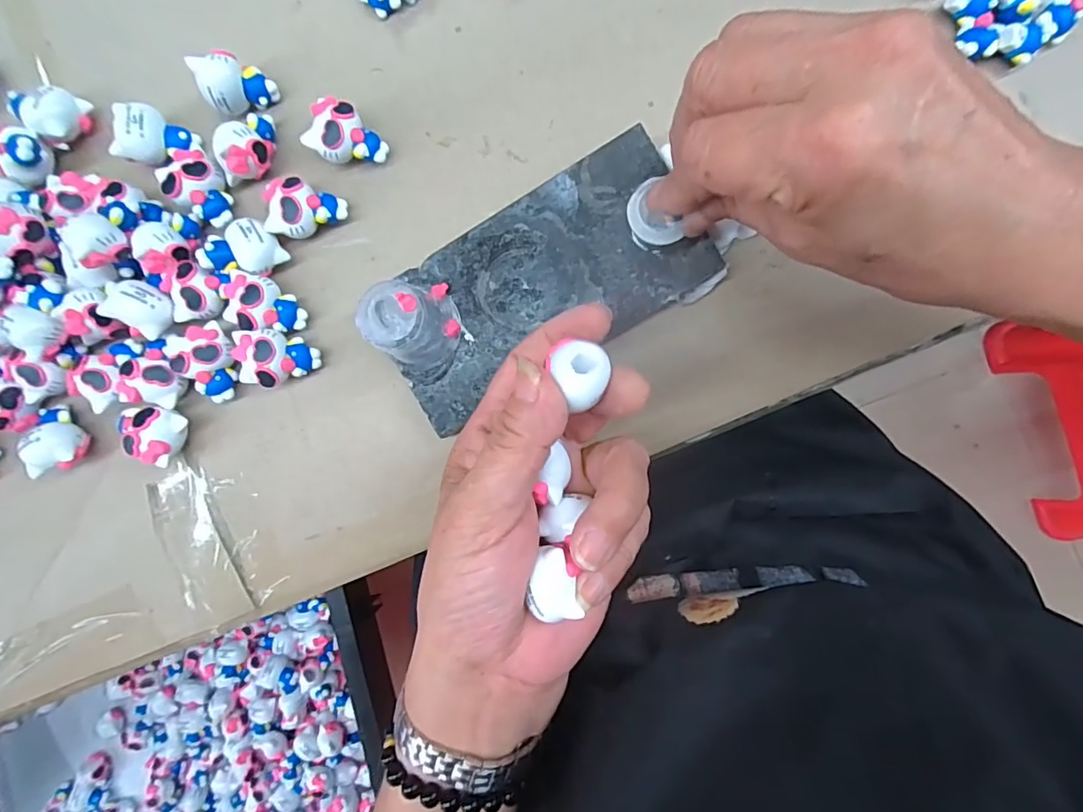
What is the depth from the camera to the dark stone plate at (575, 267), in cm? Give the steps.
Opposite edges: (423, 408), (707, 236)
Real size across the line of sight ≈ 15.3 cm
Size in pixels = √((707 - 423)² + (408 - 236)²) = 332 px
Focal length ≈ 520 px
Depth = focal length × real size / size in pixels = 520 × 15.3 / 332 = 24.0 cm
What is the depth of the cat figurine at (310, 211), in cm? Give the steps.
Opposite edges: (267, 207), (348, 207)
Real size across the line of sight ≈ 3.8 cm
Size in pixels = 348 - 267 = 81 px
Depth = focal length × real size / size in pixels = 520 × 3.8 / 81 = 24.4 cm
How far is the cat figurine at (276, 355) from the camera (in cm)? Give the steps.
Opposite edges: (233, 360), (322, 354)
Real size across the line of sight ≈ 4.1 cm
Size in pixels = √((322 - 233)² + (360 - 354)²) = 89 px
Depth = focal length × real size / size in pixels = 520 × 4.1 / 89 = 24.0 cm
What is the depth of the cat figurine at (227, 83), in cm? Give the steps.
Opposite edges: (191, 55), (262, 110)
Real size across the line of sight ≈ 4.2 cm
Size in pixels = √((262 - 191)² + (110 - 55)²) = 90 px
Depth = focal length × real size / size in pixels = 520 × 4.2 / 90 = 24.3 cm
